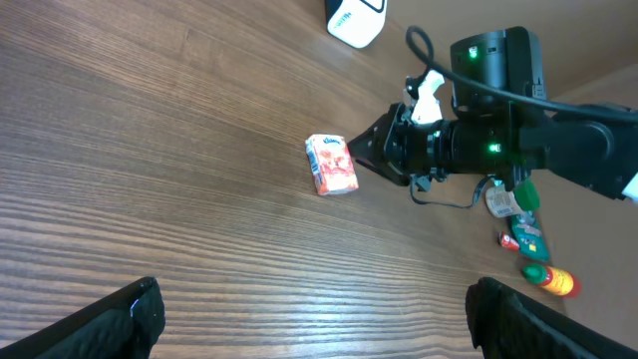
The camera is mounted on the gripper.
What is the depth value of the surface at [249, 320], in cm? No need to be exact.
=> ~30cm.
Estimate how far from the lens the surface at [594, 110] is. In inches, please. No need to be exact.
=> ~9in.
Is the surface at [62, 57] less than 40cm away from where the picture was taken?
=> Yep.
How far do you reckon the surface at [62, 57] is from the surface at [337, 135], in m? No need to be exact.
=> ~0.31m.
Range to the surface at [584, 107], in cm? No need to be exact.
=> ~24cm.
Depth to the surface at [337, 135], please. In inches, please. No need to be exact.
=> ~18in.
